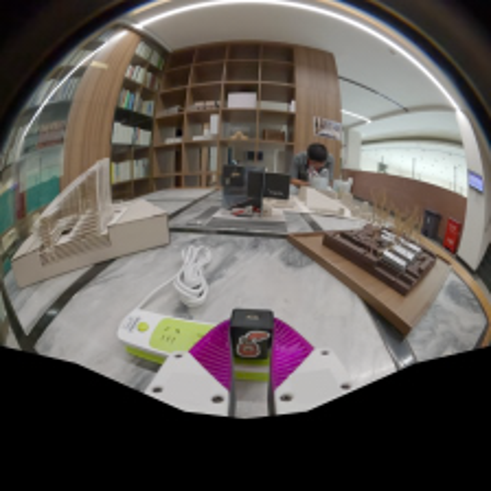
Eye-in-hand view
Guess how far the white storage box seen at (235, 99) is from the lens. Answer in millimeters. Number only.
2315
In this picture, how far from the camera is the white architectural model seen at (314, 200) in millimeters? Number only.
1074
